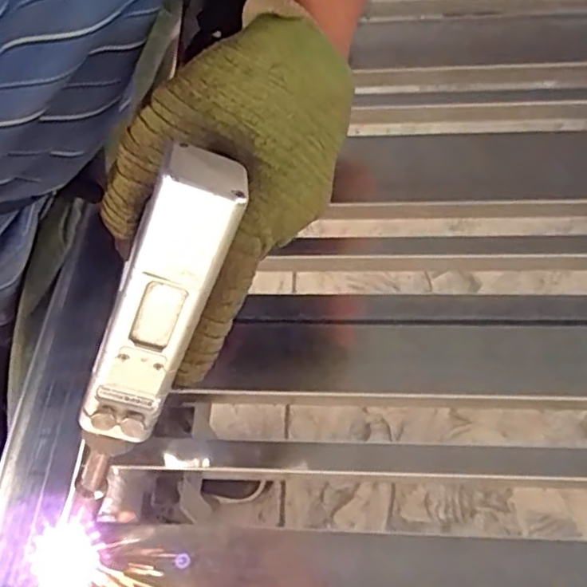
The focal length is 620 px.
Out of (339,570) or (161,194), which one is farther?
(339,570)

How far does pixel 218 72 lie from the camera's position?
0.889ft

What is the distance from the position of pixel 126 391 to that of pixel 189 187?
0.335 ft

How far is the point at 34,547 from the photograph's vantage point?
1.145ft

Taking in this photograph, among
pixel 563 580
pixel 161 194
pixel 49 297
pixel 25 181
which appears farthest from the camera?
pixel 49 297

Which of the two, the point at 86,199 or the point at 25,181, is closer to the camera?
the point at 25,181

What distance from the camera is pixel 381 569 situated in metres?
0.34

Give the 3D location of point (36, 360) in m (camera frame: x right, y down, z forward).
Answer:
(-0.169, 0.044, 0.411)

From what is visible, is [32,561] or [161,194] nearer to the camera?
[161,194]

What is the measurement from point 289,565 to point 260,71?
0.26m

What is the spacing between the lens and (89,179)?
44.2 centimetres

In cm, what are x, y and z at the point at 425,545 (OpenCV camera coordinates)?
(7.3, 14.0, 34.7)

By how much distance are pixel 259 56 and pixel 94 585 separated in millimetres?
288

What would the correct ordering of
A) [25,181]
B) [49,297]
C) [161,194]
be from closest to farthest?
1. [161,194]
2. [25,181]
3. [49,297]

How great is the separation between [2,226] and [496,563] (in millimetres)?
371

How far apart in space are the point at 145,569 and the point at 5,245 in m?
0.23

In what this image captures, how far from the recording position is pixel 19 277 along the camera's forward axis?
444 millimetres

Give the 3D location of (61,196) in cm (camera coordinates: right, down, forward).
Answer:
(-17.2, -7.2, 46.2)

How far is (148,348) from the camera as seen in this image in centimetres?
26.5

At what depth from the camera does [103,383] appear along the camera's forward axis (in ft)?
0.90

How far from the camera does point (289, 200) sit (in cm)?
27.8

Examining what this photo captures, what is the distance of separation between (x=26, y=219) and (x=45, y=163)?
7.7 cm

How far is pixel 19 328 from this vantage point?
446 mm
